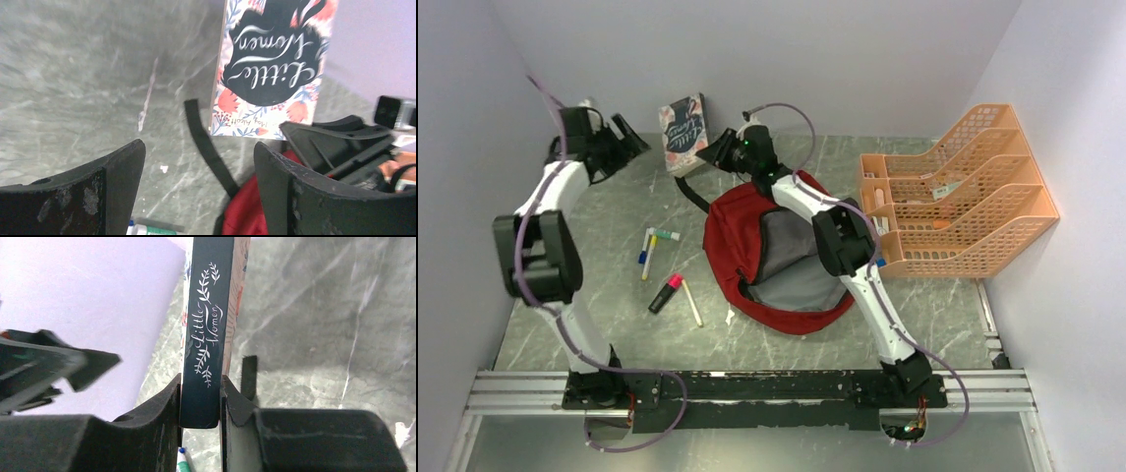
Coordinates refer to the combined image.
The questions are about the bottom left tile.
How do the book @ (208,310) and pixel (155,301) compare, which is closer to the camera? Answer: The book @ (208,310) is the nearer one.
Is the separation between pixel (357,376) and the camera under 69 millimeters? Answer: no
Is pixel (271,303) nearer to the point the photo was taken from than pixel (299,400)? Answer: no
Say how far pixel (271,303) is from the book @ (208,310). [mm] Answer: Close to 168 millimeters.
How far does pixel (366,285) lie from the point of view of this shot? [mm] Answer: Looks like 177 millimeters.
